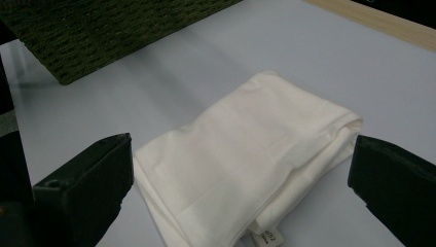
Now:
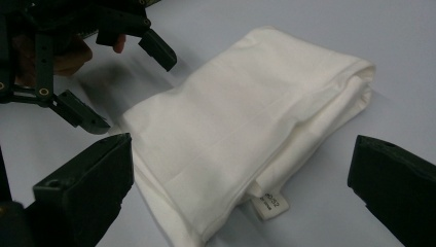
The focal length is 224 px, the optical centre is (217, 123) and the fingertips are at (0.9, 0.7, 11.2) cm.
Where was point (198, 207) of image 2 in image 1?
[205, 240]
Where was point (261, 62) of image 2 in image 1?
[264, 106]
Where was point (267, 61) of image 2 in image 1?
[269, 105]
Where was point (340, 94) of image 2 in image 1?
[332, 143]
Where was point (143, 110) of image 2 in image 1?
[158, 146]
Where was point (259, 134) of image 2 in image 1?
[260, 174]
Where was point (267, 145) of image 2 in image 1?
[267, 186]
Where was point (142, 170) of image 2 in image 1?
[156, 201]
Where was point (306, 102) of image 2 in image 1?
[302, 147]
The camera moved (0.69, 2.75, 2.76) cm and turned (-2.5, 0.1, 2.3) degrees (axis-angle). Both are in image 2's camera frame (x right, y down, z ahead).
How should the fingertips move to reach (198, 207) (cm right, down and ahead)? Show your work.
In image 1: (205, 240)
Lens distortion: small
With the camera's turn undone = (205, 240) rotated by (2.5, -0.1, -2.3) degrees = (209, 228)
Disparity in y = 228 - 207 = 21 px
Pixels from centre = 228 - 123 = 105 px
Depth = (focal length * move down - pixels from centre * move ahead) / disparity = (224 * 2.75 - 105 * 2.76) / 21 = (616 - 289.8) / 21 = 326.2 / 21 = 15.5 cm
Right of the camera = (x - centre x) * depth / focal length = (198 - 217) * 15.5 / 224 = -1.3 cm
Down from the camera = (y - centre y) * depth / focal length = (207 - 123) * 15.5 / 224 = 5.8 cm
From the fingertips = (right, down, depth) - fingertips = (-1.3, 5.8, 15.5) - (0.9, 0.7, 11.2) = (-2.2, 5.1, 4.3) cm
Between the fingers? no
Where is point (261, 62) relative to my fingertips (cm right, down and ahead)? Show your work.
In image 1: (264, 106)
Lens distortion: small
With the camera's turn undone = (264, 106) rotated by (2.5, -0.1, -2.3) degrees = (263, 94)
Disparity in y = 94 - 62 = 32 px
Pixels from centre = 94 - 123 = -29 px
Depth = (focal length * move down - pixels from centre * move ahead) / disparity = (224 * 2.75 - (-29) * 2.76) / 32 = (616 - (-80.04)) / 32 = 696.04 / 32 = 21.8 cm
Right of the camera = (x - centre x) * depth / focal length = (261 - 217) * 21.8 / 224 = 4.3 cm
Down from the camera = (y - centre y) * depth / focal length = (62 - 123) * 21.8 / 224 = -5.9 cm
From the fingertips = (right, down, depth) - fingertips = (4.3, -5.9, 21.8) - (0.9, 0.7, 11.2) = (3.4, -6.6, 10.6) cm
Between the fingers? no
